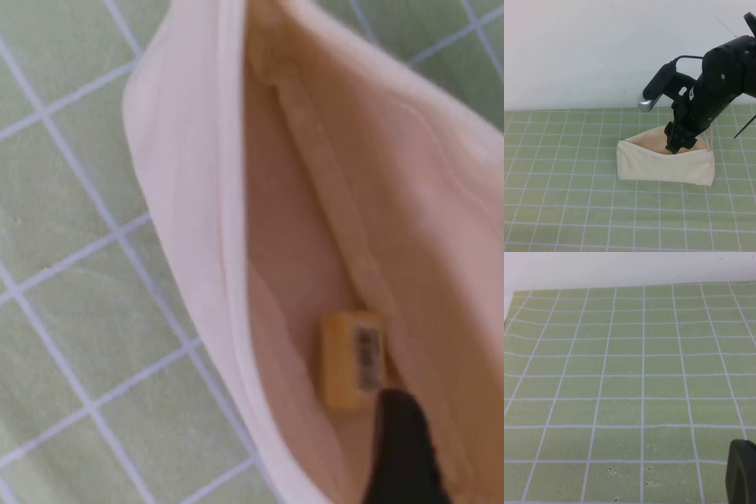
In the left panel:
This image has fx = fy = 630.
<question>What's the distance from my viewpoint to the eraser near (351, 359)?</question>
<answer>21.2 cm</answer>
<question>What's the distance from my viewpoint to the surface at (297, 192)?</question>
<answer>22.1 cm</answer>
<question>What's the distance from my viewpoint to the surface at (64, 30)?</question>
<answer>22.1 cm</answer>
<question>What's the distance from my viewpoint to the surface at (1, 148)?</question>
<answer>21.8 cm</answer>
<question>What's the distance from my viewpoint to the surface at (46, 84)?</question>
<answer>22.1 cm</answer>
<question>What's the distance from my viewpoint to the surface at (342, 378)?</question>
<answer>21.2 cm</answer>
